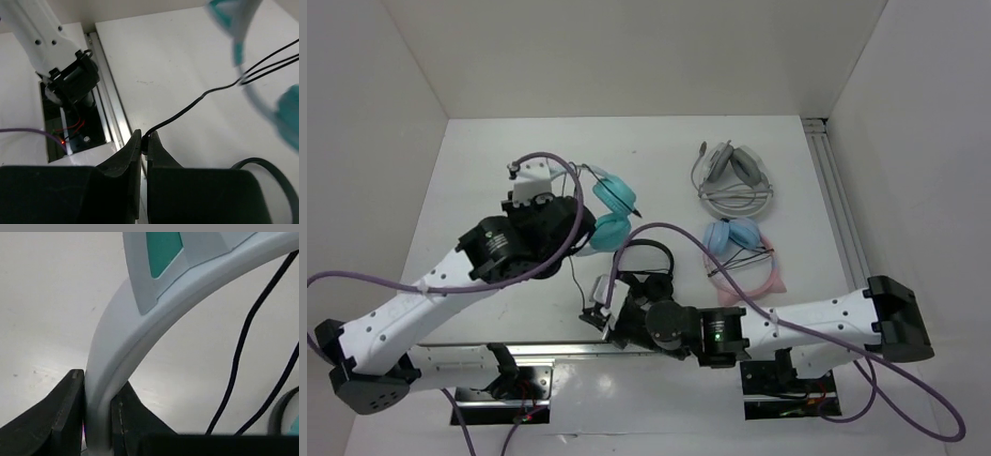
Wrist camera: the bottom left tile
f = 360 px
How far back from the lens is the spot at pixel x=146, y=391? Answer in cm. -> Seen from the camera, the spot at pixel x=146, y=391 lies at a depth of 43.7 centimeters.
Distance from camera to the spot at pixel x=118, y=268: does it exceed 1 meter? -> No
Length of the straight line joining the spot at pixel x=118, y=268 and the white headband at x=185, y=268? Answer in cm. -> The real-world distance between the spot at pixel x=118, y=268 and the white headband at x=185, y=268 is approximately 40.2 centimeters.
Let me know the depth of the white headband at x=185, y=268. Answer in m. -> The distance from the camera to the white headband at x=185, y=268 is 0.094 meters.
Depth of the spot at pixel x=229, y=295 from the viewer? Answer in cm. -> Along the camera's viewing axis, the spot at pixel x=229, y=295 is 46.7 centimeters out.
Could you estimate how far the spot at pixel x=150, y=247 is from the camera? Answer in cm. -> The depth of the spot at pixel x=150, y=247 is 9.0 centimeters.
